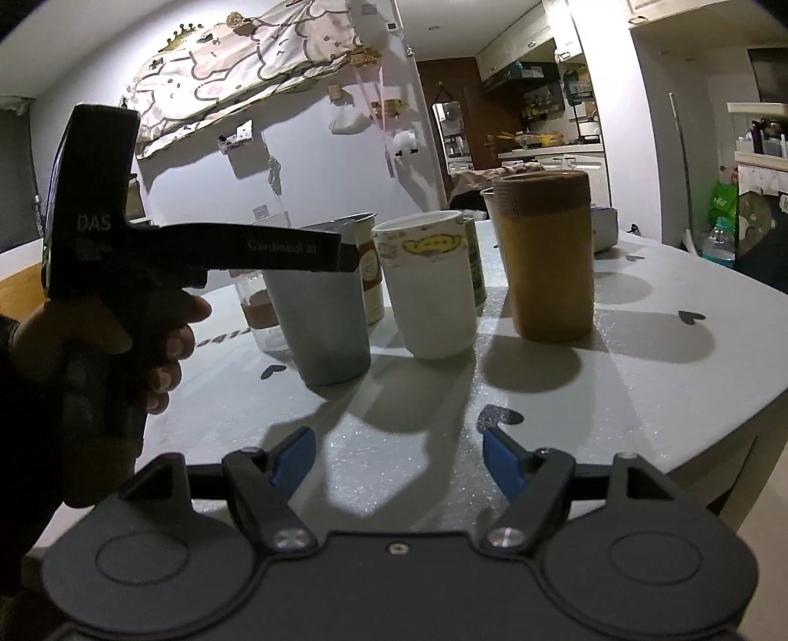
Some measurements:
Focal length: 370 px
[INFO] the white paper cup at <422, 250> span across: 57 mm.
[INFO] max dimension of the white paper cup at <422, 250>: 109 mm.
[INFO] distance from camera to the grey tumbler: 245 mm.
[INFO] the white paper cup at <422, 250> camera distance: 225 mm.
[INFO] straight-line distance the grey tumbler at <318, 308> to the white paper cup at <422, 250>: 80 mm.
